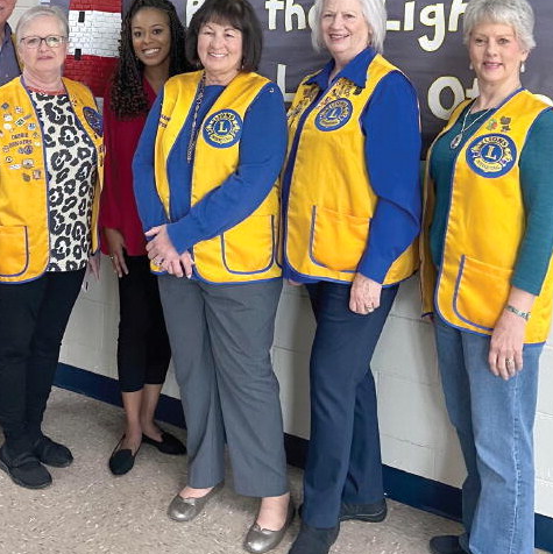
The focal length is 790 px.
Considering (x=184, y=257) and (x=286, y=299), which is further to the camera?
(x=286, y=299)

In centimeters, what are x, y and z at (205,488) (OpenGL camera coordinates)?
(-21, -63, -240)

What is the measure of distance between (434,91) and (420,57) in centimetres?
10

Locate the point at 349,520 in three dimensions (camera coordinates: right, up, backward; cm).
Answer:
(22, -72, -238)

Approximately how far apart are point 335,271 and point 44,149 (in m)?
0.94

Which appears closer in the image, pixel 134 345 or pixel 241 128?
pixel 241 128

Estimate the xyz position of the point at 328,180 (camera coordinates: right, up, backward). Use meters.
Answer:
(0.13, 0.24, -1.97)

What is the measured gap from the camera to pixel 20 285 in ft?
7.76

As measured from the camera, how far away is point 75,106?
2.35m

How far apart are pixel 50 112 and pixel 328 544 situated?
1450 millimetres

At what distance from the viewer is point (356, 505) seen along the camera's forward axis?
238cm

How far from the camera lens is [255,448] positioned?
2242mm

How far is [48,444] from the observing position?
268 cm

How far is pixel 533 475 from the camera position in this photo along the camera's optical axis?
1908 mm

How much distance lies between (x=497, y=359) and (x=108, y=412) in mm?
1757

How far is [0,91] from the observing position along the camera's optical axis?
7.49 feet

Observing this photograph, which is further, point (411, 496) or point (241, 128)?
point (411, 496)

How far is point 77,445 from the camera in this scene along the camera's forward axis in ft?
9.20

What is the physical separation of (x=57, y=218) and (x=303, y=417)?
1.03 m

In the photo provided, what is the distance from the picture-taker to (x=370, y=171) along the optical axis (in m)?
1.92

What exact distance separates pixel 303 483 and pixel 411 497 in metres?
0.36
